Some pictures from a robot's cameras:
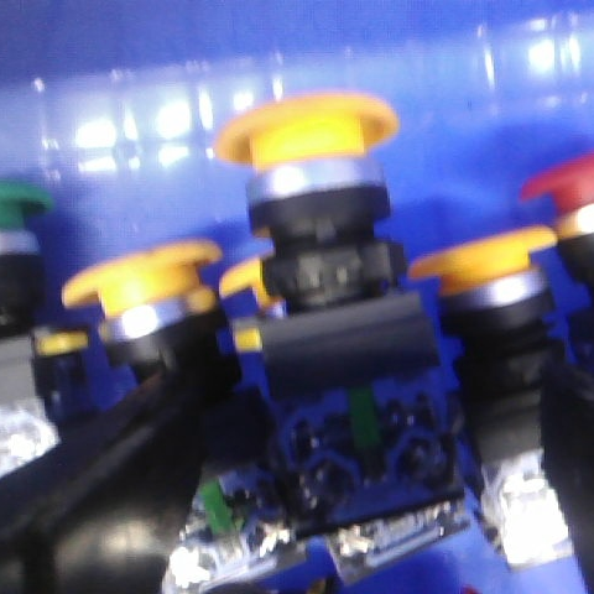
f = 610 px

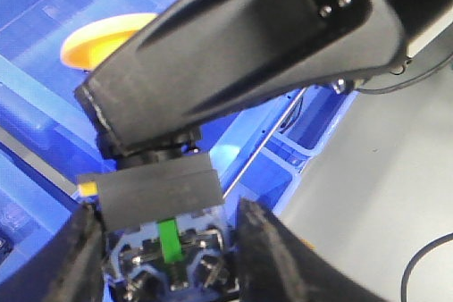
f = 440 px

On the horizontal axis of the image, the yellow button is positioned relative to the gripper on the left.
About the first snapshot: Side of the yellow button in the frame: right.
